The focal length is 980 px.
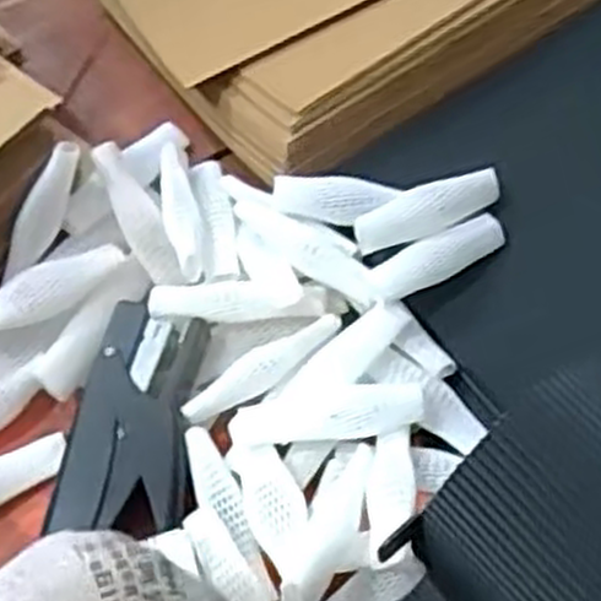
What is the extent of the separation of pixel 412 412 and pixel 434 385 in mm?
22

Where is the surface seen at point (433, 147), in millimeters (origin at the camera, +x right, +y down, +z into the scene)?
(79, -90, 573)

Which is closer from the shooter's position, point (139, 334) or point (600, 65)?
point (139, 334)

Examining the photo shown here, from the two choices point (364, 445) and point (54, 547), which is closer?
point (54, 547)

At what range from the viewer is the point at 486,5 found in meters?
0.572

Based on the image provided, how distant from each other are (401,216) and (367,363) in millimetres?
82

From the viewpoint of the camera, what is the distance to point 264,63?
565mm

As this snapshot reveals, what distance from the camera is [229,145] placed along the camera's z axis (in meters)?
0.580

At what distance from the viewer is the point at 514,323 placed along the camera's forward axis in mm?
561

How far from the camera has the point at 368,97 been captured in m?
0.542

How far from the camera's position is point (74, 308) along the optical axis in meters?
0.525

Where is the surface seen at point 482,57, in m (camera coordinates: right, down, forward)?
(0.107, -0.142, 0.565)

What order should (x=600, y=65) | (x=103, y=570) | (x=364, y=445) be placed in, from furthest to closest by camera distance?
(x=600, y=65), (x=364, y=445), (x=103, y=570)

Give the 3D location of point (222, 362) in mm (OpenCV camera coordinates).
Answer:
(-39, 32, 510)

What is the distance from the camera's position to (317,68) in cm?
55.9

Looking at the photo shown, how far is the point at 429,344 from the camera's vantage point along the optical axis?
1.648ft

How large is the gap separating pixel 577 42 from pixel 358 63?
0.144 metres

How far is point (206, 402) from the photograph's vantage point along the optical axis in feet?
1.626

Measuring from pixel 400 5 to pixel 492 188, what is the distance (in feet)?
0.421

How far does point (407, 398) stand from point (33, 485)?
0.191 m

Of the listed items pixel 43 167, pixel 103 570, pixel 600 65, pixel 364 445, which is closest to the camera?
pixel 103 570

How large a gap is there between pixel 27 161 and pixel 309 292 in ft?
0.539

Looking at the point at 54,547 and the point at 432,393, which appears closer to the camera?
the point at 54,547
